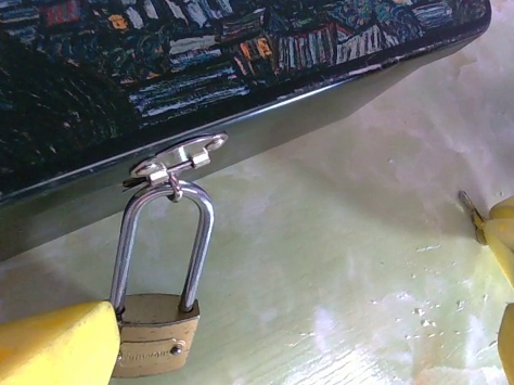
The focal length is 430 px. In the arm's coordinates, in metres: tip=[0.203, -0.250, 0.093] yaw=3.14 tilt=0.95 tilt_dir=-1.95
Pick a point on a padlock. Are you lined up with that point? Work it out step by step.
Padlock: pixel (153, 333)
Going straight down, the gripper lands at: (211, 304)
Gap right in the picture ≈ -0.024 m
Gap up in the picture ≈ -0.010 m
Picture right, in the arm's axes = (cos(yaw), sin(yaw)) = (cos(3.14), sin(3.14)) = (-1.000, 0.002)
Picture up, in the arm's axes = (-sin(yaw), cos(yaw)) = (-0.002, -1.000)
Move = gap right × picture right + gap up × picture up = -0.024 × (-1.000, 0.002) + (-0.010) × (-0.002, -1.000) = (0.024, 0.010) m
New position = tip + move = (0.203, -0.250) + (0.024, 0.010) = (0.227, -0.240) m
Length of the move = √(0.024² + 0.010²) = 0.026 m
Lined up (within 0.02 m)? 0.026 ≥ 0.02, so no
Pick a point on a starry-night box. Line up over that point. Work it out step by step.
Starry-night box: pixel (206, 25)
Going straight down, the gripper lands at: (211, 304)
Gap right in the picture ≈ -0.030 m
Gap up in the picture ≈ 0.057 m
Picture right, in the arm's axes = (cos(yaw), sin(yaw)) = (cos(3.14), sin(3.14)) = (-1.000, 0.002)
Picture up, in the arm's axes = (-sin(yaw), cos(yaw)) = (-0.002, -1.000)
Move = gap right × picture right + gap up × picture up = -0.030 × (-1.000, 0.002) + 0.057 × (-0.002, -1.000) = (0.030, -0.057) m
New position = tip + move = (0.203, -0.250) + (0.030, -0.057) = (0.233, -0.307) m
Length of the move = √(0.030² + (-0.057)²) = 0.064 m
Already lined up (within 0.02 m)? 0.064 ≥ 0.02, so no
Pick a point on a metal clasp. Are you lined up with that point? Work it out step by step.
Metal clasp: pixel (180, 157)
Going straight down, the gripper lands at: (211, 304)
Gap right in the picture ≈ -0.030 m
Gap up in the picture ≈ 0.029 m
Picture right, in the arm's axes = (cos(yaw), sin(yaw)) = (cos(3.14), sin(3.14)) = (-1.000, 0.002)
Picture up, in the arm's axes = (-sin(yaw), cos(yaw)) = (-0.002, -1.000)
Move = gap right × picture right + gap up × picture up = -0.030 × (-1.000, 0.002) + 0.029 × (-0.002, -1.000) = (0.030, -0.029) m
New position = tip + move = (0.203, -0.250) + (0.030, -0.029) = (0.233, -0.279) m
Length of the move = √(0.030² + (-0.029)²) = 0.042 m
Lined up (within 0.02 m)? 0.042 ≥ 0.02, so no
